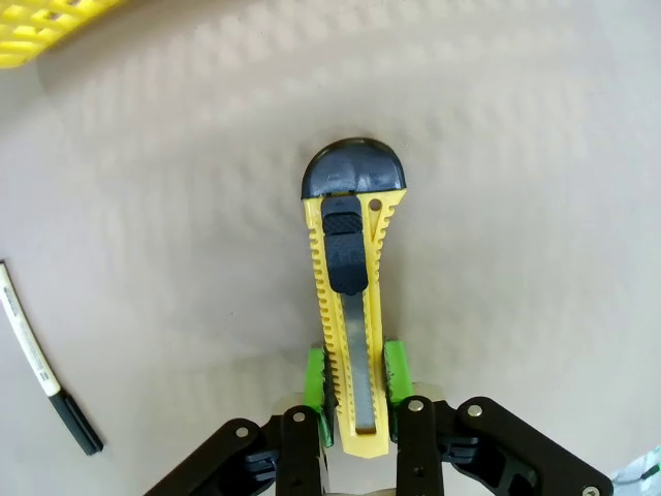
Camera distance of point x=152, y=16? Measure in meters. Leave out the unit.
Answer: 0.123
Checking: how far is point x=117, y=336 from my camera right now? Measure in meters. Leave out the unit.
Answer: 0.166
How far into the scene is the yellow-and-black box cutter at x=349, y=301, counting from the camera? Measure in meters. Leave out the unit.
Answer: 0.128
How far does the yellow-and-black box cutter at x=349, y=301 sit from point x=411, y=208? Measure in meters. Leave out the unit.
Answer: 0.043
